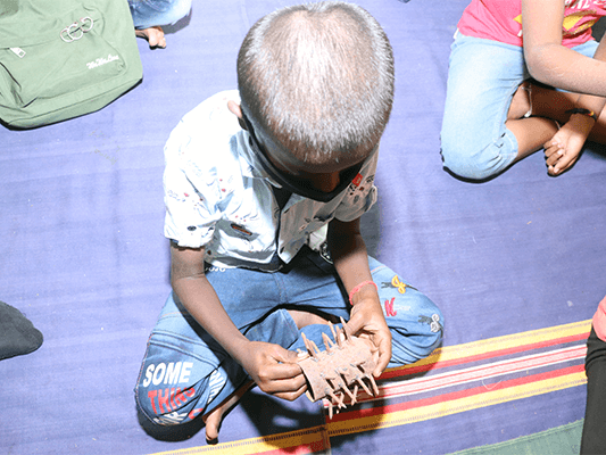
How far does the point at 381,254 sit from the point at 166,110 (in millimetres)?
813

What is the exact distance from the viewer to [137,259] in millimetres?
1331

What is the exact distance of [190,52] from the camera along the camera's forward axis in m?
1.61

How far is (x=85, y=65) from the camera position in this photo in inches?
57.5

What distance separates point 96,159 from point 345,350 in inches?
39.5

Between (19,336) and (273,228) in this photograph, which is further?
(19,336)

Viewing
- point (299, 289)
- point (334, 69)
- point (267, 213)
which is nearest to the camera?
point (334, 69)

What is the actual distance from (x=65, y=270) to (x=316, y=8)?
106cm

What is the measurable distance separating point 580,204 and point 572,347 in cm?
47

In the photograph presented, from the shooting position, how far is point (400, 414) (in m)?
1.24

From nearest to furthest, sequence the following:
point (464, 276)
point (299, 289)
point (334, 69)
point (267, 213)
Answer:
point (334, 69), point (267, 213), point (299, 289), point (464, 276)

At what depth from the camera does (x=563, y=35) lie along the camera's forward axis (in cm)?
146

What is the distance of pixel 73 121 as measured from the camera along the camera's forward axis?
1.48 meters

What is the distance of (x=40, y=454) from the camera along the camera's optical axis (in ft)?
3.73

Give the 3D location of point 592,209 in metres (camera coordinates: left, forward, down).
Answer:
(-0.93, 1.54, -0.06)

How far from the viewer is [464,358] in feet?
4.31

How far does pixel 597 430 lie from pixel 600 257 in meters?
0.57

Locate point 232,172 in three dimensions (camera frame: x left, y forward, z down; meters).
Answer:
(0.12, 0.83, -0.10)

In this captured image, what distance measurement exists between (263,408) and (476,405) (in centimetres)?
57

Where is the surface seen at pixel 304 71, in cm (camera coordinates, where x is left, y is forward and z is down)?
(0, 55, -18)

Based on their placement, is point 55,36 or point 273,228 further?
point 55,36

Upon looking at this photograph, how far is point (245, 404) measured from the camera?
121 centimetres

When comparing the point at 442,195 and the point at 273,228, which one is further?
the point at 442,195
